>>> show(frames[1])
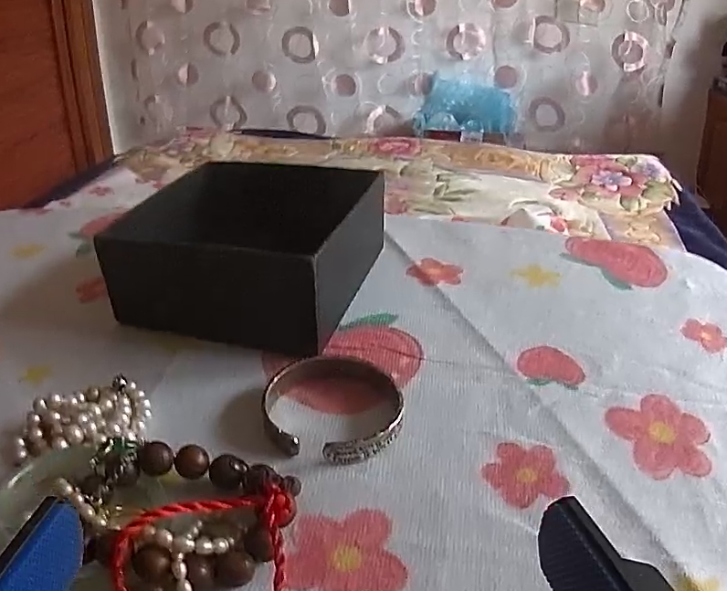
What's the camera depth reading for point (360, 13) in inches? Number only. 75.7
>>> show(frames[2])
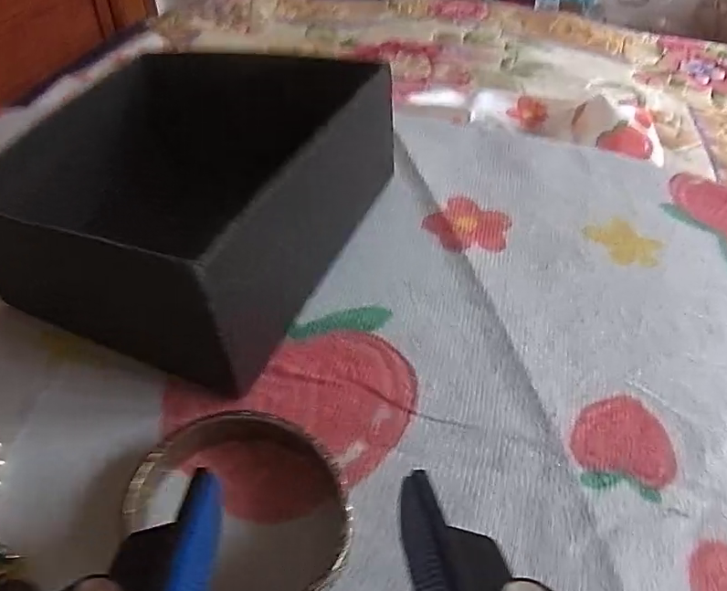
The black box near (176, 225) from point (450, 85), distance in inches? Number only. 31.6
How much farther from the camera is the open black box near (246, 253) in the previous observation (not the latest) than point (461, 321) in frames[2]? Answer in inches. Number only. 2.6
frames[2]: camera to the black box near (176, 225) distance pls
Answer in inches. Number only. 9.0
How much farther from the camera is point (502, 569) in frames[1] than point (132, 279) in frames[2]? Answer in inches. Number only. 1.3
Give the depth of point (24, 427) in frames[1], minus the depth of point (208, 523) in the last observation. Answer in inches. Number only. 5.0
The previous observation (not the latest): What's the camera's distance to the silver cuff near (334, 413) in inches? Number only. 9.5
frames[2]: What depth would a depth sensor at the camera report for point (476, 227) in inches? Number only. 8.6
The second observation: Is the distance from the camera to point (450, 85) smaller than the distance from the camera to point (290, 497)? no
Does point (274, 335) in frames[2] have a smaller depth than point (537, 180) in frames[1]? yes
